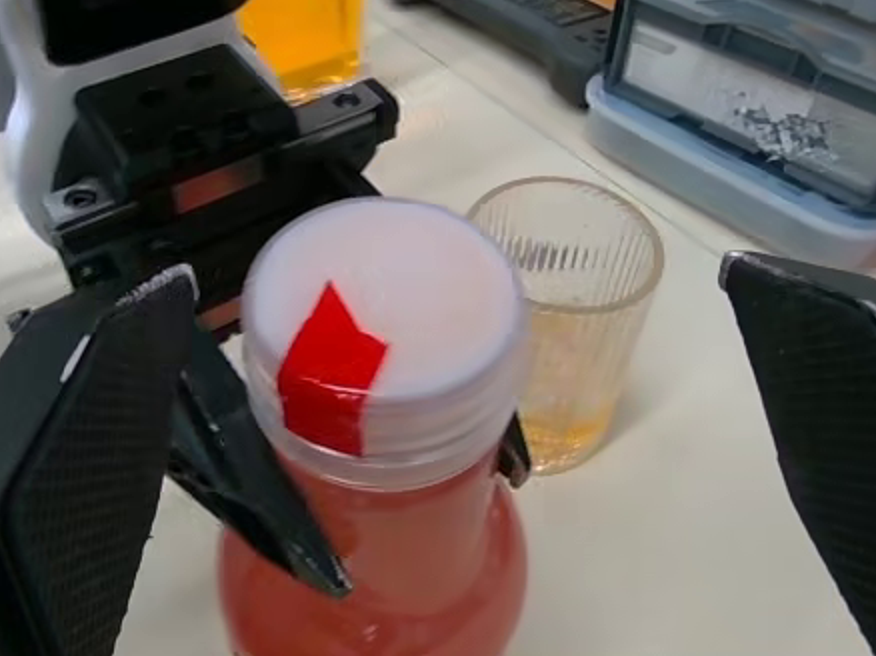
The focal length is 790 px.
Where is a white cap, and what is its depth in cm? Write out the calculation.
Location: (427, 287)
Opposite edges: (378, 198), (391, 486)
Apparent size = √((391 - 378)² + (486 - 198)²) = 288 px
True size ≈ 3.6 cm
Depth = focal length · true size / apparent size = 790 · 3.6 / 288 = 9.9 cm
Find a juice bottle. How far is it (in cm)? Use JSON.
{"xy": [301, 17], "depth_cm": 42.3}
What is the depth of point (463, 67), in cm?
52.0
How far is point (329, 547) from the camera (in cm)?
10.7
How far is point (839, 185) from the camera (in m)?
0.37
